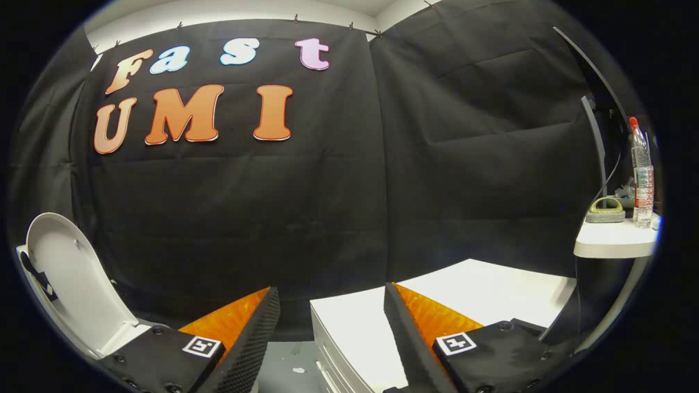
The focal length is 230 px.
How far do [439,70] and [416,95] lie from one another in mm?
220

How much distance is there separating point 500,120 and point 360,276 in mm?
1049

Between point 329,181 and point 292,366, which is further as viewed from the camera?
point 329,181

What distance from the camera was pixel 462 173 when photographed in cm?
85.2

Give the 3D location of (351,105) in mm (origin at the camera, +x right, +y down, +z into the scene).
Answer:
(20, -558, 1119)

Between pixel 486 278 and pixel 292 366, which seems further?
pixel 292 366

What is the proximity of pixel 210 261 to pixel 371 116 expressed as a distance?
3.797 feet

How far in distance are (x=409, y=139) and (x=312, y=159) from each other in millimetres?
525

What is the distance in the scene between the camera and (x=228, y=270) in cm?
85.3

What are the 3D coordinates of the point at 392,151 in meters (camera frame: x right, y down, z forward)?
(0.235, -0.277, 1.186)

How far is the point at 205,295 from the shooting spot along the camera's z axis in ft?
2.663

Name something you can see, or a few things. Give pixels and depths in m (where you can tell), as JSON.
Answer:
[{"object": "thin dark upright panel", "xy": [597, 142]}, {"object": "black cloth wall", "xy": [300, 197], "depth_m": 0.983}, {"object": "toilet lid", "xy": [70, 280]}]

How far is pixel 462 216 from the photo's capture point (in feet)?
2.845

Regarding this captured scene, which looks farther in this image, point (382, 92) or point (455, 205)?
point (382, 92)

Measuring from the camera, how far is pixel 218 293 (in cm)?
83.5

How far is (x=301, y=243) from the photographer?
98.2cm

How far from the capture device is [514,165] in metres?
0.648

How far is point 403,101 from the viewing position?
3.761ft
